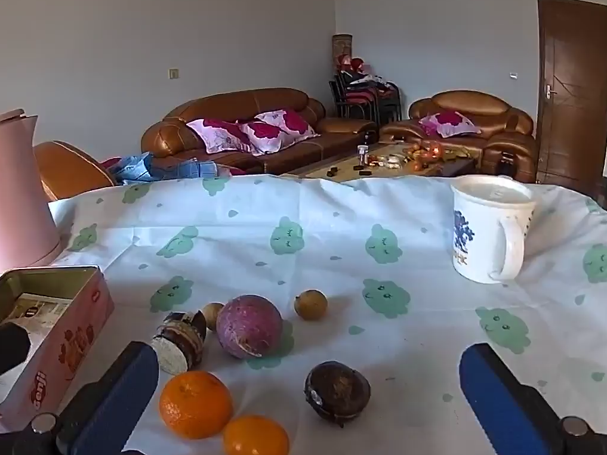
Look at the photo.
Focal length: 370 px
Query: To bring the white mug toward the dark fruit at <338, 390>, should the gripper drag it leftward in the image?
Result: yes
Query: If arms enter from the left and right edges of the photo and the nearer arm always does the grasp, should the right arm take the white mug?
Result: yes
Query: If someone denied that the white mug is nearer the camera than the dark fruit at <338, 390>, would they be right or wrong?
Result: right
